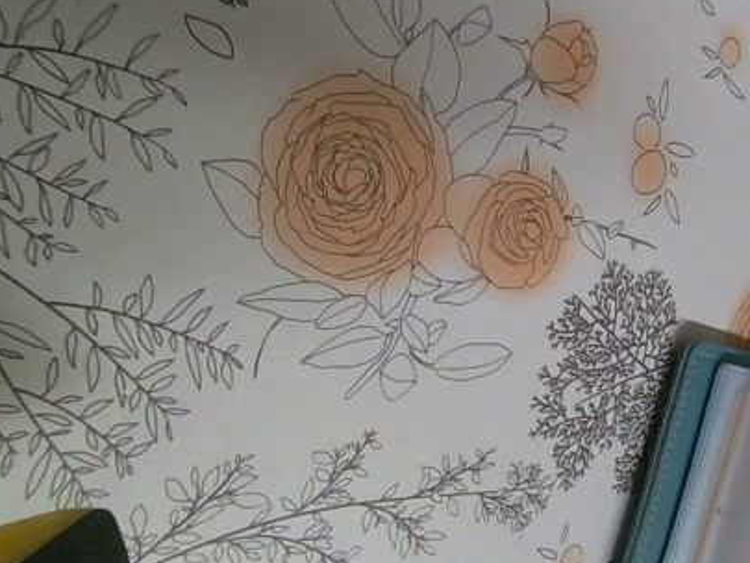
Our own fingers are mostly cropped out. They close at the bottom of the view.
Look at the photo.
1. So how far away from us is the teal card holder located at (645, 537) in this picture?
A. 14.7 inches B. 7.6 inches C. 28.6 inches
B
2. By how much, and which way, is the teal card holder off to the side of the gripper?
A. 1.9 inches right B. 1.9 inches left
A
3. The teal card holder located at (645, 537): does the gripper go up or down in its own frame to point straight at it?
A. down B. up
A
